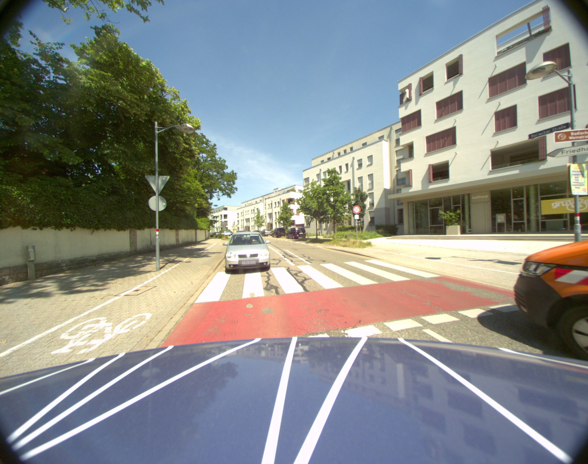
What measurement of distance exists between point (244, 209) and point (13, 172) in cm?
7309

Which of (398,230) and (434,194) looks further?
(398,230)

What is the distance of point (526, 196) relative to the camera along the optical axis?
1507cm

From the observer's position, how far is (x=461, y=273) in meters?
6.73

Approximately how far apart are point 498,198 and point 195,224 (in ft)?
100

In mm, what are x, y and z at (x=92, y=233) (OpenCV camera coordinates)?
(-8768, -60, 8942)

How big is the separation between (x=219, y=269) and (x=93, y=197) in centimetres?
608

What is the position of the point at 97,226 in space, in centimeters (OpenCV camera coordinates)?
(-854, -34, 890)

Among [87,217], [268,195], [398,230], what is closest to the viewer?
[87,217]

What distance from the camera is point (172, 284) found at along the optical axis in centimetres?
654

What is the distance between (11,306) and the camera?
191 inches

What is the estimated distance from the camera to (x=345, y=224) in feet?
118

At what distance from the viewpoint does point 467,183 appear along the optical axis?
1756 cm

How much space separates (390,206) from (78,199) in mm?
32269

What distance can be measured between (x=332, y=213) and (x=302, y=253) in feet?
20.7

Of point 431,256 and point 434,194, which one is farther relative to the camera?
point 434,194

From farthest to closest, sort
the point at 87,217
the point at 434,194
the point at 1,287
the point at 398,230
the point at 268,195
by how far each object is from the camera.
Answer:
1. the point at 268,195
2. the point at 398,230
3. the point at 434,194
4. the point at 87,217
5. the point at 1,287

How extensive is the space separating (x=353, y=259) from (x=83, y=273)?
11.3 meters

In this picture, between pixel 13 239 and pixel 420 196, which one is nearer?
pixel 13 239

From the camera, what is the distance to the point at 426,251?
468 inches

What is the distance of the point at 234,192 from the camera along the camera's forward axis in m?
38.6

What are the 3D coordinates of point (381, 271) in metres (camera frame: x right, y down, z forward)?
(3.12, 1.33, 7.48)

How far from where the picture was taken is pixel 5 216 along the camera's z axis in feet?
19.5
